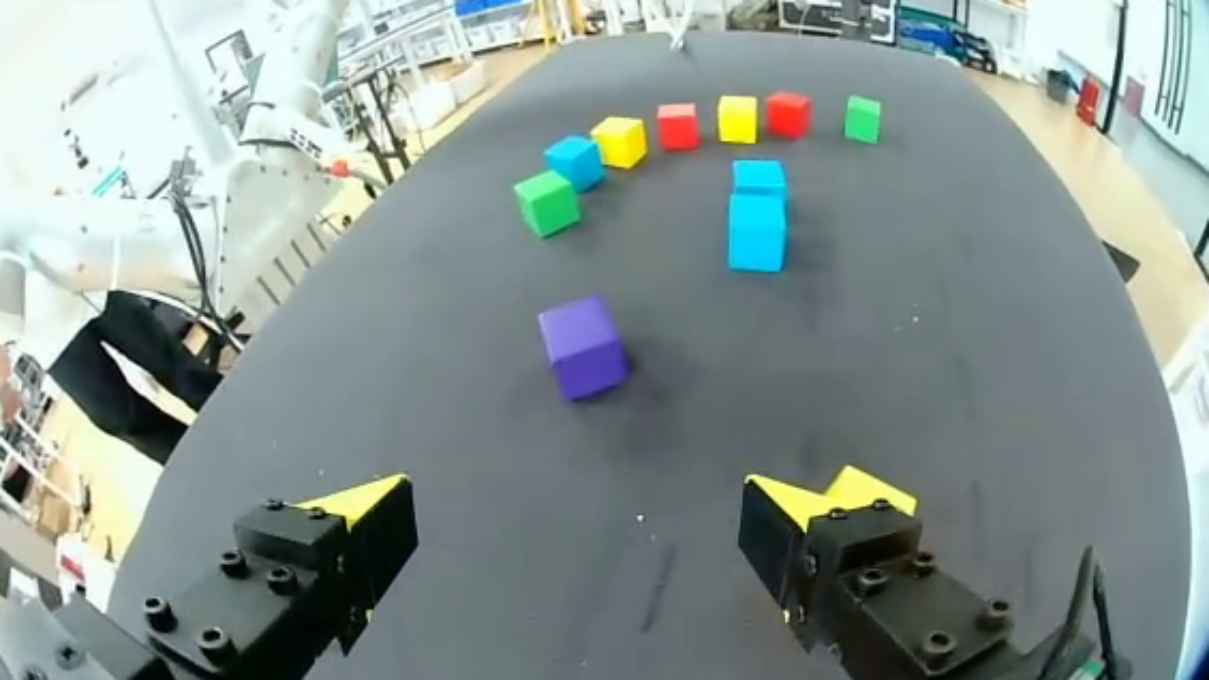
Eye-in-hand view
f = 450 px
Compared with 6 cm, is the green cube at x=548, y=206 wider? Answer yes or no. no
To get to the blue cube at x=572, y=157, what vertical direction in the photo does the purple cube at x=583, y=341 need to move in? up
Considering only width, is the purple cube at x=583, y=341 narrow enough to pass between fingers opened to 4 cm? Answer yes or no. yes
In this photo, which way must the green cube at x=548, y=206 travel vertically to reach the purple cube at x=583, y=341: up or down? down
